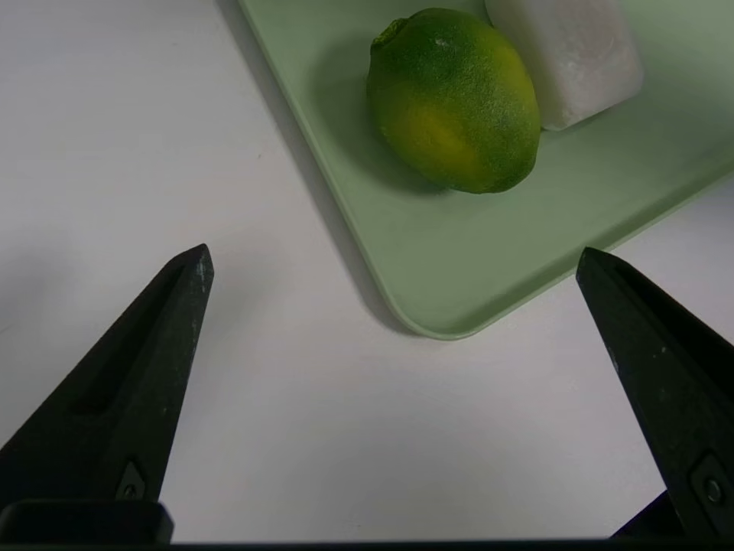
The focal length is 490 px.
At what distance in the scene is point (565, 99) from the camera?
245 millimetres

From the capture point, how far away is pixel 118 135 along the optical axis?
209mm

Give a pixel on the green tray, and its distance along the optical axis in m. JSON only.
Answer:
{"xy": [482, 284], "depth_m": 0.253}

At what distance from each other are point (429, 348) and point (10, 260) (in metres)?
0.19

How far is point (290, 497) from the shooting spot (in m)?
0.22

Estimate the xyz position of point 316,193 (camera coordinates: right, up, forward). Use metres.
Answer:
(-0.024, 0.038, 0.233)

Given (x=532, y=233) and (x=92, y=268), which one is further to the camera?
(x=532, y=233)

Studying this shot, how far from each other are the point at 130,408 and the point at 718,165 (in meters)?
0.36

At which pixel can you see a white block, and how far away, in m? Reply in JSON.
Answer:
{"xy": [570, 53], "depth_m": 0.246}

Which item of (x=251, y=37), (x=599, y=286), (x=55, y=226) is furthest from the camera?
(x=251, y=37)

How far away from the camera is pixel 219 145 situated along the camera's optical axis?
22.2 centimetres

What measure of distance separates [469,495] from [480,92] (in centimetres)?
18.7

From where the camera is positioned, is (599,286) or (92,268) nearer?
(599,286)

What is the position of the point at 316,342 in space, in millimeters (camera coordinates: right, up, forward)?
(-24, -31, 228)

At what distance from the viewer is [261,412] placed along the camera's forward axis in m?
0.22

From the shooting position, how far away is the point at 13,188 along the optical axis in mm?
196

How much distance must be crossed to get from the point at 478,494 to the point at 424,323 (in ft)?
0.30

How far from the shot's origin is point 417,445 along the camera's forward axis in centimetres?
23.8

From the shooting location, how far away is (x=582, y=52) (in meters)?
0.25
